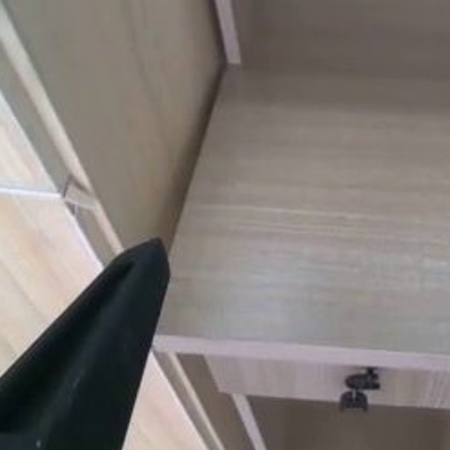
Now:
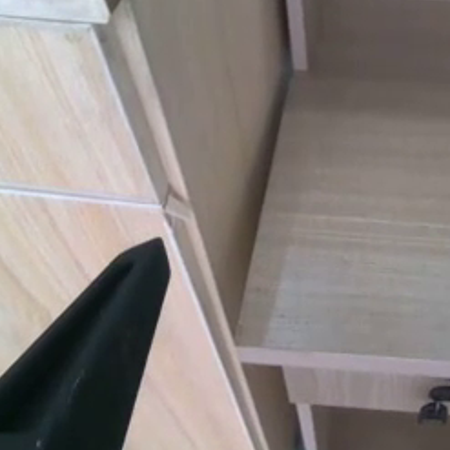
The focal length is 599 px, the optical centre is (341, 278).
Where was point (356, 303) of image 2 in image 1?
[271, 292]
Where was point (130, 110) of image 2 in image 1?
[12, 98]
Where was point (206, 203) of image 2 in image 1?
[118, 193]
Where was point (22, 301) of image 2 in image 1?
out of view
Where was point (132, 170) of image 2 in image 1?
[25, 158]
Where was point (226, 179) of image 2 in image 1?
[144, 170]
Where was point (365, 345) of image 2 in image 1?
[276, 332]
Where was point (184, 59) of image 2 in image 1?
[78, 49]
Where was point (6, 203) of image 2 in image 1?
out of view
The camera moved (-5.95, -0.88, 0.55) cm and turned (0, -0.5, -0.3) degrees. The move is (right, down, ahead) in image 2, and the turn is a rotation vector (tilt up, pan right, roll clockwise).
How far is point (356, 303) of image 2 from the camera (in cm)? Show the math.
In image 1: (271, 292)
Lens distortion: small
With the camera's turn undone = (271, 292) rotated by (0, 0.5, 0.3) degrees = (276, 292)
Disparity in x = 276 − 356 = -80 px
Pixels from centre = 276 − 341 = -65 px
Depth = (focal length × move right − pixels from centre × move ahead) ÷ disparity = (599 × (-5.95) − (-65) × 0.55) ÷ (-80) = (-3564.05 − (-35.75)) ÷ (-80) = -3528.3 ÷ (-80) = 44.1 cm
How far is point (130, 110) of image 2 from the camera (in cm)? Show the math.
In image 1: (12, 98)
Lens distortion: small
With the camera's turn undone = (12, 98) rotated by (0, 0.5, 0.3) degrees = (20, 97)
Disparity in x = 20 − 130 = -110 px
Pixels from centre = 20 − 341 = -321 px
Depth = (focal length × move right − pixels from centre × move ahead) ÷ disparity = (599 × (-5.95) − (-321) × 0.55) ÷ (-110) = (-3564.05 − (-176.55)) ÷ (-110) = -3387.5 ÷ (-110) = 30.8 cm
